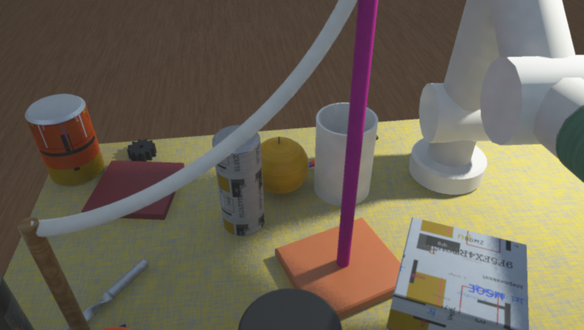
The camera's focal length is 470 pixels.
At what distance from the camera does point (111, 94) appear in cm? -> Point (111, 94) sits about 275.3 centimeters away.
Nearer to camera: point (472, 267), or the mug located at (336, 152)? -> Looks like point (472, 267).
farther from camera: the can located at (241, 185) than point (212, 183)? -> no
